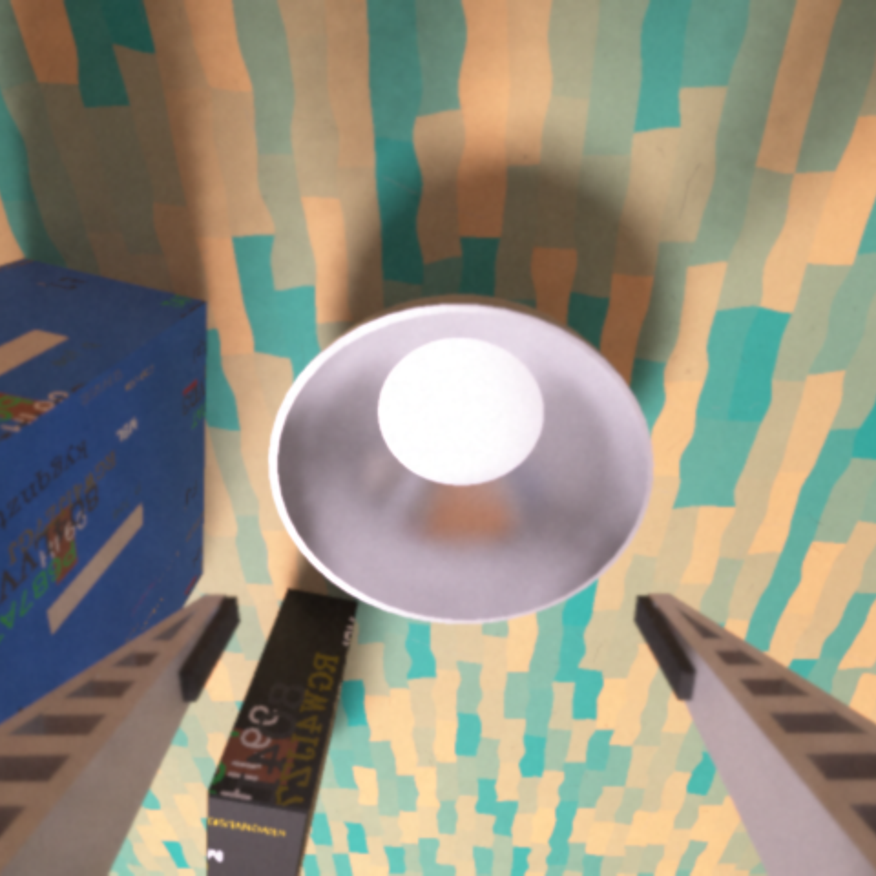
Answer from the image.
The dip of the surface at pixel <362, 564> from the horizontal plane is 80°.
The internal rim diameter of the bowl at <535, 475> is 88 mm.
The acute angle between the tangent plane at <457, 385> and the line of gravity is 90°.
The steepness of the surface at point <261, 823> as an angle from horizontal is 0°.
